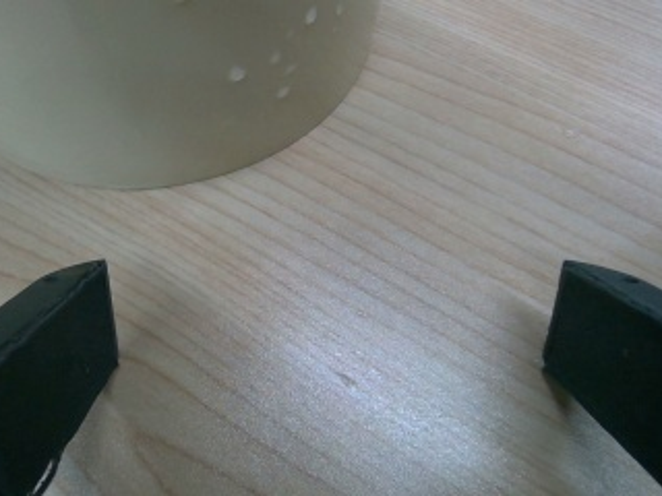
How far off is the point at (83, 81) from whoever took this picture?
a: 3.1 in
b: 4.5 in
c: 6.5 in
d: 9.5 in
a

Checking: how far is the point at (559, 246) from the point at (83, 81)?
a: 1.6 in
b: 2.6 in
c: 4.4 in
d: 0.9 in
c

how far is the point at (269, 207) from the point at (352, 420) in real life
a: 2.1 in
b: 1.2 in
a

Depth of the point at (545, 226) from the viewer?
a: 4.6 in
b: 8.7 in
a

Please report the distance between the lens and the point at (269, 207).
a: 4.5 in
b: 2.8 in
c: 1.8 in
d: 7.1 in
a

